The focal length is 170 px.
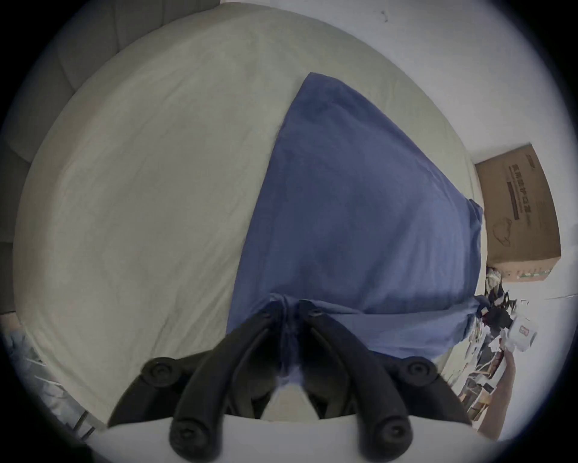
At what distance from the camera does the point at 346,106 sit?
0.179 metres

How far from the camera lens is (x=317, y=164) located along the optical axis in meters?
0.160

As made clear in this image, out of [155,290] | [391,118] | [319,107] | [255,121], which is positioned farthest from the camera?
[391,118]

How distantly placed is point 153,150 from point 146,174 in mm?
24

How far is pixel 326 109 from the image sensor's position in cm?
17.0

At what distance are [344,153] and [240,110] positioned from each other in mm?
119

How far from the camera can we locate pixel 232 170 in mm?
137

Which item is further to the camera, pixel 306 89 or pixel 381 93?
pixel 381 93

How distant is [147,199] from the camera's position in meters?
0.109

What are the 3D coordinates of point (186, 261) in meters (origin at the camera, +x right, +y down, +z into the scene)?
(-0.081, 0.023, 0.118)

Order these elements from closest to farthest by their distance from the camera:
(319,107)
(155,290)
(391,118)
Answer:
(155,290) < (319,107) < (391,118)

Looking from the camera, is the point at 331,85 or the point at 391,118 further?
the point at 391,118

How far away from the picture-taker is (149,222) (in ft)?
0.360

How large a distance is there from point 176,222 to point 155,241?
2.5cm

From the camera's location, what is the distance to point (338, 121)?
0.566ft

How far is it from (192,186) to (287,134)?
10.4cm

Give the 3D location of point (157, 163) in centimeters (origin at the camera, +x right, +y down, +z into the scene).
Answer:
(-11.5, -6.0, 11.3)

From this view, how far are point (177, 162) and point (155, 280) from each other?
0.100 metres

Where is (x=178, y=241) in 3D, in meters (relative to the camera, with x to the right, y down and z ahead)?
(-0.087, 0.007, 0.118)

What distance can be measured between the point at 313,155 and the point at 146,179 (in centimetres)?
15.9

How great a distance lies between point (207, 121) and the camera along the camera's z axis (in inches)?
5.06

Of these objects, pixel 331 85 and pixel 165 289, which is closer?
pixel 165 289

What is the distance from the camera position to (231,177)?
0.137 metres
